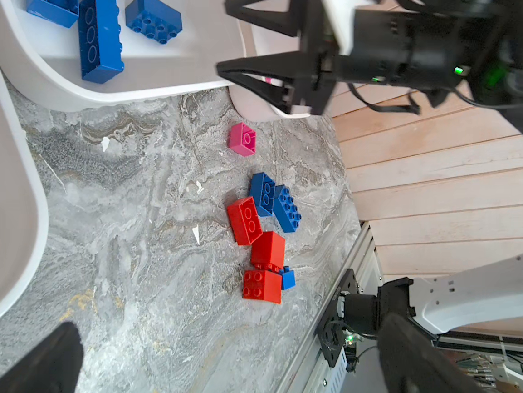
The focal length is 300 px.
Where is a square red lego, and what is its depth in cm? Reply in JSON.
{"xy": [270, 247], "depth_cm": 39.1}
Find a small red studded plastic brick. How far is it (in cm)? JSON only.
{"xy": [260, 281], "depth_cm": 36.6}
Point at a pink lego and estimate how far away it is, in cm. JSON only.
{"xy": [242, 136], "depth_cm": 40.6}
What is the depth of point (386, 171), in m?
0.79
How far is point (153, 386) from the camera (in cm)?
26.3
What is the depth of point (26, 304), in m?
0.20
